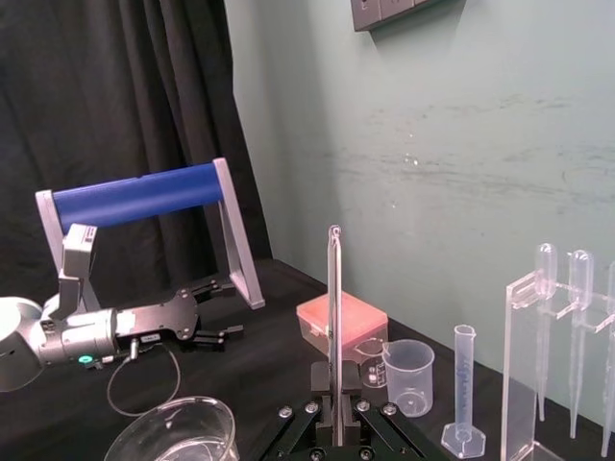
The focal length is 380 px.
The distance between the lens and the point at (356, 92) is 92.1 cm.
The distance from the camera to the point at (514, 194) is 65.5 cm.
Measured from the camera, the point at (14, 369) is 41.6 cm away.
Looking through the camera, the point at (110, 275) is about 123.5 cm away.
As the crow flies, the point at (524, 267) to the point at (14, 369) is 76.6 cm.
